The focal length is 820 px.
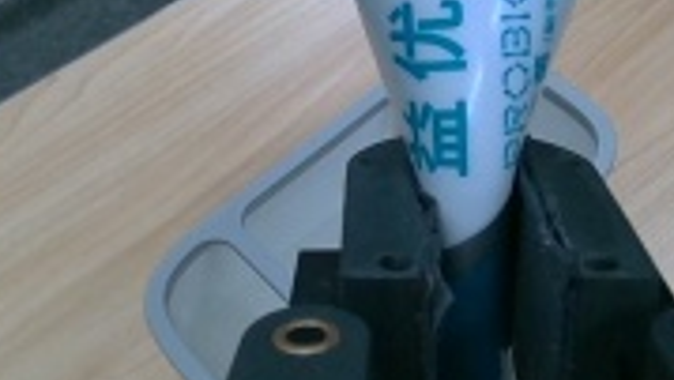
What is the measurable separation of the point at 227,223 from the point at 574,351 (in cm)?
18.3

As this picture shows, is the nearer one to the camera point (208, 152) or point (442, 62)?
point (442, 62)

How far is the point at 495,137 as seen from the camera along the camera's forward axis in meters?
0.09

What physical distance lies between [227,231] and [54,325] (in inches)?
6.02

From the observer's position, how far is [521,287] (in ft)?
0.31

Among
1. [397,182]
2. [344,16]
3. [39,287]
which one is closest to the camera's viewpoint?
[397,182]

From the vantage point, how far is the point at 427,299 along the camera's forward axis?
0.256 feet

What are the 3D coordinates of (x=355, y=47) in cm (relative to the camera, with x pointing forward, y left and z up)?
(44.2, -1.1, 7.8)

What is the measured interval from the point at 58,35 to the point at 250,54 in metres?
1.03

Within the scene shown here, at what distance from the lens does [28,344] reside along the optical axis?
0.36 meters

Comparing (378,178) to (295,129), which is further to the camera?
(295,129)

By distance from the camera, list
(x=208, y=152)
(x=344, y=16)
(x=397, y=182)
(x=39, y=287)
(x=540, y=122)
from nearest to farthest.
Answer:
(x=397, y=182), (x=540, y=122), (x=39, y=287), (x=208, y=152), (x=344, y=16)

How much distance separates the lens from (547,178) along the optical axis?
0.09 meters

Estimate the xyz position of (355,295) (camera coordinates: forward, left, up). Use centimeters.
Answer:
(7.8, -0.2, -1.0)

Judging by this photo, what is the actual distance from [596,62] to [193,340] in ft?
0.90

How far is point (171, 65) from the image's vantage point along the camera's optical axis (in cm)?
44.7

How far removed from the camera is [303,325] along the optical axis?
0.07m

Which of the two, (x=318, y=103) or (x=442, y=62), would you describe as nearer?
(x=442, y=62)

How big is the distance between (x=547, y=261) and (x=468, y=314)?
0.01 meters

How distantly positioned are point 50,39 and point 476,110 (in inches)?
55.11

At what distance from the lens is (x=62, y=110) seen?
1.433ft

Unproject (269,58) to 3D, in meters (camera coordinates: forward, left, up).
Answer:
(0.443, 0.036, 0.071)

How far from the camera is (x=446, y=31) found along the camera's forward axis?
0.259 ft
